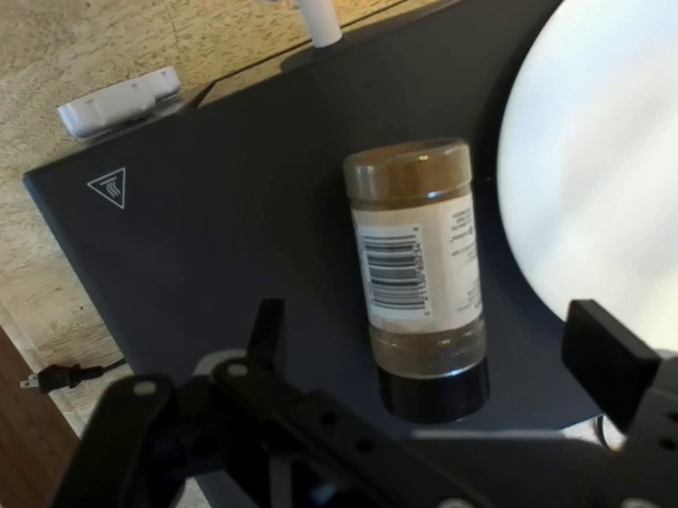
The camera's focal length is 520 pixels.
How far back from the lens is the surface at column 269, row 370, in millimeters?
Approximately 125mm.

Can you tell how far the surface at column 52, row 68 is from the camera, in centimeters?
37.4cm, roughly.

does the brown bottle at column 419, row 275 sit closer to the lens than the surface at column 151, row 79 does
yes

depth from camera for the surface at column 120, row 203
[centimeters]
About 20.5cm from the camera.

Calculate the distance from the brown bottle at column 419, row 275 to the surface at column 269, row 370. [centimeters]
Best guess: 7.1cm.

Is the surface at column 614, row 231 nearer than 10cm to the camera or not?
no

